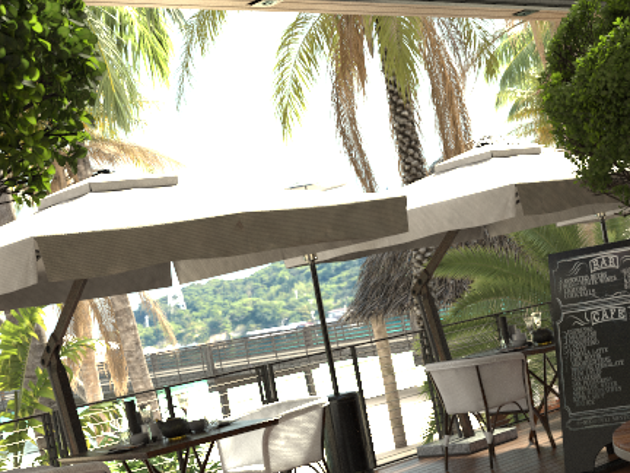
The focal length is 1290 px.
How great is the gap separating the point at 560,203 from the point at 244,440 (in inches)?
100

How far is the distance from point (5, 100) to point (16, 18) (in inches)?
4.5

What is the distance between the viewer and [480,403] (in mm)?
8952

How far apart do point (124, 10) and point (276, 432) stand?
897 inches

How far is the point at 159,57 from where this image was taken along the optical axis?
96.4 ft

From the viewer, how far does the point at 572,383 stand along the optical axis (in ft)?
26.1

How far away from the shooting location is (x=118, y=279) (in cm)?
894

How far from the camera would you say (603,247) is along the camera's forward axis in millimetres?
8039

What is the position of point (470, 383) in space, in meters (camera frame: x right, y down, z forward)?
(1.08, 1.02, 8.94)

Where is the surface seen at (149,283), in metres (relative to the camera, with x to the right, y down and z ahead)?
(-1.14, 0.33, 9.09)

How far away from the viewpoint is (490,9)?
26.9 feet

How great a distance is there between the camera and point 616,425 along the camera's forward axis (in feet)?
25.4

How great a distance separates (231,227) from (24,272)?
111 centimetres

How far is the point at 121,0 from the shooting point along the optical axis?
21.3ft

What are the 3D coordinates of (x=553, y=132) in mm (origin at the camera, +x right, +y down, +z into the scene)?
(963, -421, 5188)

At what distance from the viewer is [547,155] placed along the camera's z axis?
9.71 metres
